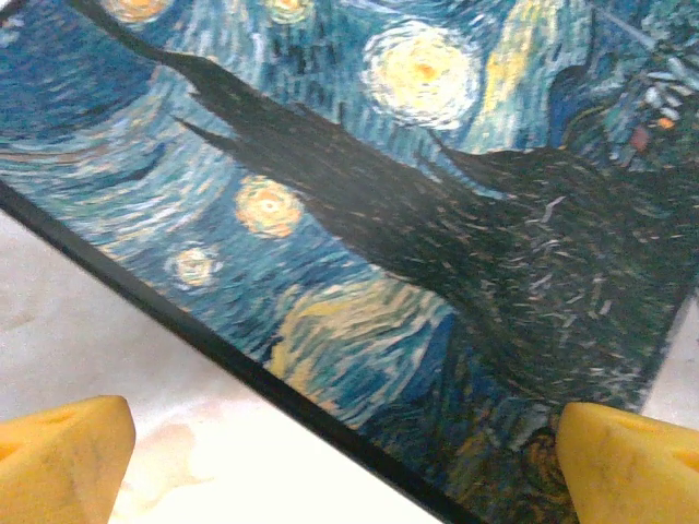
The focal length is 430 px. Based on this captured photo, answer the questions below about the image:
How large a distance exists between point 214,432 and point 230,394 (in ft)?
0.05

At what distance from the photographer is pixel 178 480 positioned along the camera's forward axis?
0.16 meters

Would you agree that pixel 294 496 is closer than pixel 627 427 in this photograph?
No

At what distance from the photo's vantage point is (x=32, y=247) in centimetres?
17.1

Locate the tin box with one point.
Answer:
(382,219)

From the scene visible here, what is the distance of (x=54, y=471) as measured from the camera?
0.07m

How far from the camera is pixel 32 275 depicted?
16.9cm

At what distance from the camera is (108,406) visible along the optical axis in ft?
0.28

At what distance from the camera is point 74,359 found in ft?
0.54

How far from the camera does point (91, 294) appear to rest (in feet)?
0.56

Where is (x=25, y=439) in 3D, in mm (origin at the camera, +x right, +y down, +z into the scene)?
(-53, 29, 71)

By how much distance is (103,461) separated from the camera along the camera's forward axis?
84 millimetres

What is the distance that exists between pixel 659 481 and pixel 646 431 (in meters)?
0.01

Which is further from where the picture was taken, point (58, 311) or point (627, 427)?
point (58, 311)

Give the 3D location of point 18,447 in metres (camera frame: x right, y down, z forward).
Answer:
(-0.053, 0.030, 0.070)

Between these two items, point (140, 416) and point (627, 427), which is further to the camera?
point (140, 416)

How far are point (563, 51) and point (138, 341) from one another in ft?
0.58

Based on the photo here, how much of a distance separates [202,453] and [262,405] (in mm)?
28
